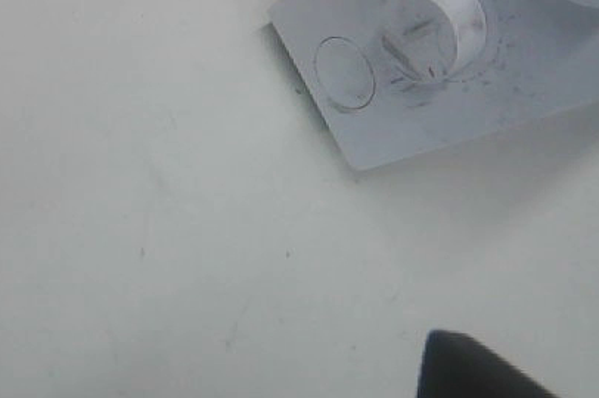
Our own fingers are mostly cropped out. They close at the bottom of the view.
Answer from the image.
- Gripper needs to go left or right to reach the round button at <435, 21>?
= right
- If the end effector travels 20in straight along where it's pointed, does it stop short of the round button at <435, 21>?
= no
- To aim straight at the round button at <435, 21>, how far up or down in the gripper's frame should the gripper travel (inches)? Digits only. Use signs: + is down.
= -1.4
